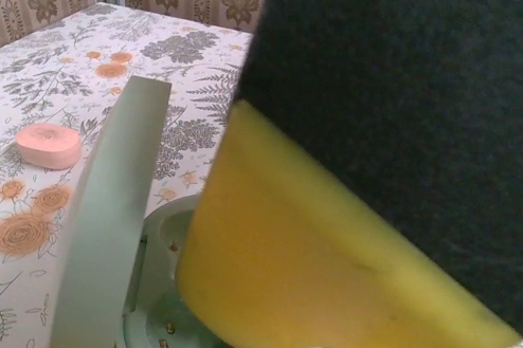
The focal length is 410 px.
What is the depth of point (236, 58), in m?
0.57
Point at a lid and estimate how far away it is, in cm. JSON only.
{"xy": [115, 182], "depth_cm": 5.7}
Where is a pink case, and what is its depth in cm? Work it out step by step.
Position in the image: (47, 145)
Endpoints: (18, 147), (80, 147)
Span in the image = 80 - 18 = 62 px
Real span: about 5.4 cm
Depth = focal length * real span / span in the image = 410 * 5.4 / 62 = 35.7 cm
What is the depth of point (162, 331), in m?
0.07
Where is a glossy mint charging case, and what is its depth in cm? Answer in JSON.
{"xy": [118, 296], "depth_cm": 5.6}
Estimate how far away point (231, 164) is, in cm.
3.8
